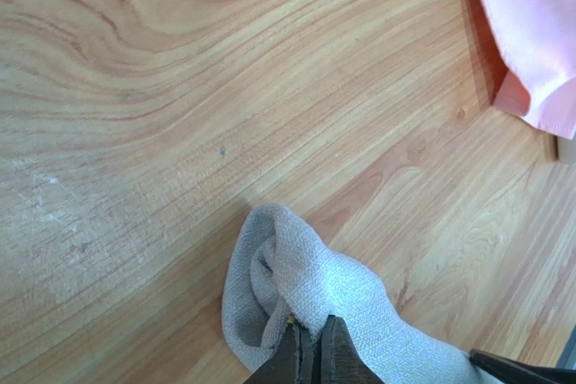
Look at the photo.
By how much, and which way, is the cloth at (294, 278) off to the side of the gripper? In centimetres, please.
=> 0.7 cm left
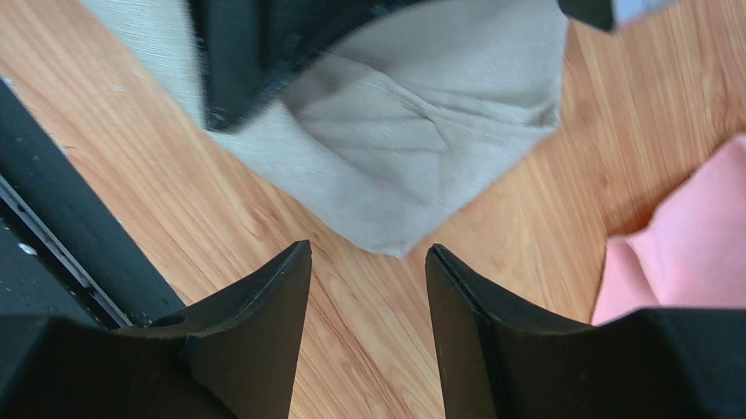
By how much, and which way, is the fabric at (674, 263) off to the side of the gripper?
[1] 19.9 cm right
[2] 19.9 cm left
=> [1]
